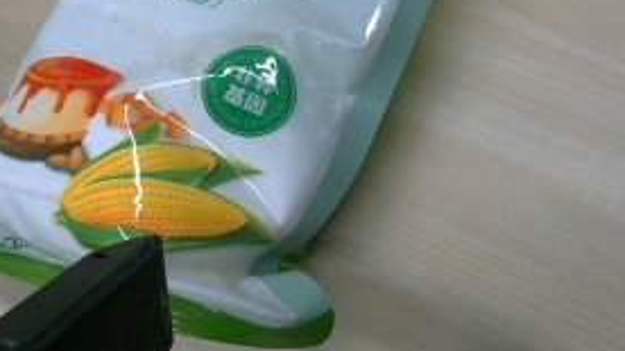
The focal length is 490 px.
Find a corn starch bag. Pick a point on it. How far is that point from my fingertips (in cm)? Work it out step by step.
Where the fingertips would meet: pixel (400, 250), depth ≈ 11.2 cm
Corn starch bag: pixel (184, 125), depth ≈ 13.0 cm
Forward = object depth − fingertip depth = 13.0 − 11.2 = 1.8 cm
Right of the fingertips ≈ -5.5 cm
Down from the fingertips ≈ -3.2 cm
Distance = √(forward² + right² + down²) = √(1.8² + (-5.5)² + (-3.2)²) = 6.6 cm
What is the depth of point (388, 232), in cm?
16.0
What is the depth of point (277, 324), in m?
0.131
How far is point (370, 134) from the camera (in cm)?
14.6
